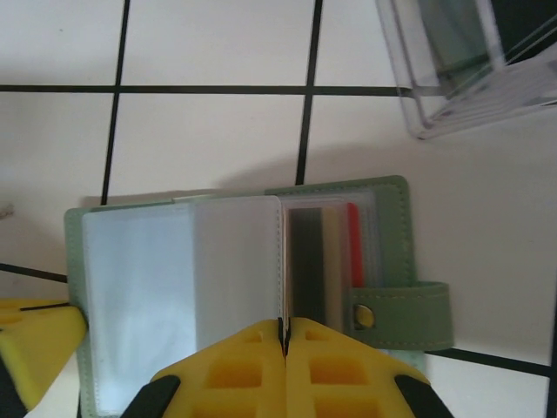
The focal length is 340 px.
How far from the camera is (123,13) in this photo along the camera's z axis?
17.5cm

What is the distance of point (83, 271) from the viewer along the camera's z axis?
160 mm

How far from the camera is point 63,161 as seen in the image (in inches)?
7.12

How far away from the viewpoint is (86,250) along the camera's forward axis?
16.3 cm

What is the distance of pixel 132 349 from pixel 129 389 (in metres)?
0.020

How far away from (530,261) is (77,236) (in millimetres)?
194

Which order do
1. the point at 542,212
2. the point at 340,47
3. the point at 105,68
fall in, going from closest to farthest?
the point at 542,212 → the point at 340,47 → the point at 105,68

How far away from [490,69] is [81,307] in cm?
19.2

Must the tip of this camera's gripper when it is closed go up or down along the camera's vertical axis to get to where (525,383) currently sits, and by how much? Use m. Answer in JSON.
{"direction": "down", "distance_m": 0.027}

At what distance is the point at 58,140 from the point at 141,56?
0.210ft

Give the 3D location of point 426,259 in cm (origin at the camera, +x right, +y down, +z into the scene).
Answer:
(5.8, 1.8, 13.3)

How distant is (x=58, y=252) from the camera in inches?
7.07

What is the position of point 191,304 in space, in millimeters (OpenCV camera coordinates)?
(-37, 39, 147)

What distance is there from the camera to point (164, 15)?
168 mm

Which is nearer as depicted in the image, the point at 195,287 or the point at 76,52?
the point at 195,287

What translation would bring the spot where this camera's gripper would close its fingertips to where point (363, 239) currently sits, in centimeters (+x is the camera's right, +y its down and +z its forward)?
(3.2, -2.4, 4.5)

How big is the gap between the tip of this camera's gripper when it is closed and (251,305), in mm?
47

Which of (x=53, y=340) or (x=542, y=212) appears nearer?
(x=542, y=212)

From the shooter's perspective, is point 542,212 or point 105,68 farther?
point 105,68

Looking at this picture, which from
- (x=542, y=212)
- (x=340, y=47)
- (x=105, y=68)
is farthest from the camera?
(x=105, y=68)

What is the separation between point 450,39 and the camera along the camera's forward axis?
0.116m

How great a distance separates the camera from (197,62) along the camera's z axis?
16.2 centimetres

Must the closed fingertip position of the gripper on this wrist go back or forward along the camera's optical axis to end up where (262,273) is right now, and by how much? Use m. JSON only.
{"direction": "forward", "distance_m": 0.044}

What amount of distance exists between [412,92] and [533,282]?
0.275ft

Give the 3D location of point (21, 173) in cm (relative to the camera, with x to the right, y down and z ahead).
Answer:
(-14.2, -2.2, 18.8)

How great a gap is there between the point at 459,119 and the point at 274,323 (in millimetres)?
106

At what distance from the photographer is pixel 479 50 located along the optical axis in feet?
0.318
